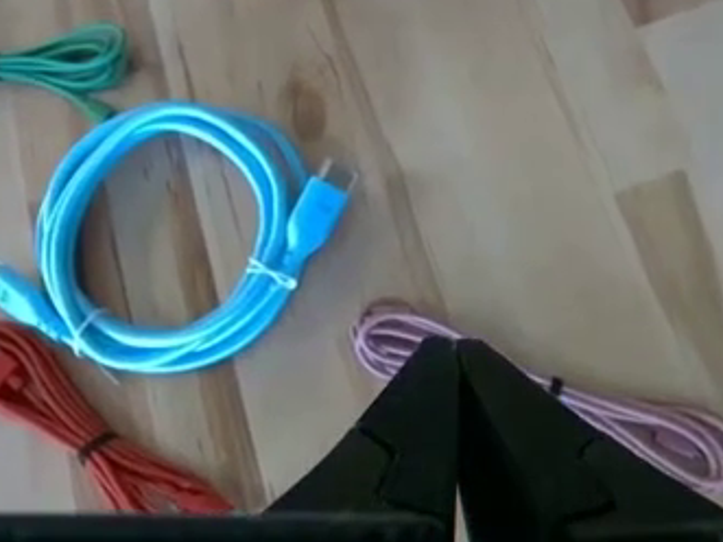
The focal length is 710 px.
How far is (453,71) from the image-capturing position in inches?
13.06

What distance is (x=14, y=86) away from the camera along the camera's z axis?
39.0 centimetres

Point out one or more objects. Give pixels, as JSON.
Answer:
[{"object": "pink cable", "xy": [647, 436]}]

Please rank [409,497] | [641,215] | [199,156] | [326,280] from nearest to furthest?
[409,497], [641,215], [326,280], [199,156]

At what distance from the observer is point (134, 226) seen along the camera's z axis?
1.156ft

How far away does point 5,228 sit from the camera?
14.57 inches

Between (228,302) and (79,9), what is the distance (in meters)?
0.201

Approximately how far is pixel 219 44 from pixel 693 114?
23.2 centimetres

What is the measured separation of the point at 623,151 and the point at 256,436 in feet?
0.668

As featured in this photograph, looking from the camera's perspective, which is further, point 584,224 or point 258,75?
point 258,75

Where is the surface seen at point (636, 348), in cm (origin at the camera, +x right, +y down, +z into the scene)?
(11.3, 3.2, 28.5)

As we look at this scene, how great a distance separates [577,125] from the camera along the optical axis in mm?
311

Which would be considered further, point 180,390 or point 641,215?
point 180,390

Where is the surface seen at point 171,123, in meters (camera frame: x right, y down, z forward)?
(-0.090, -0.070, 0.338)

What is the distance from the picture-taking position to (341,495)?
62mm

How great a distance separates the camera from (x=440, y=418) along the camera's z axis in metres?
0.078

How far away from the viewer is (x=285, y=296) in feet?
1.035

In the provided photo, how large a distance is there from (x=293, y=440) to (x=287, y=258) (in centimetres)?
7.9
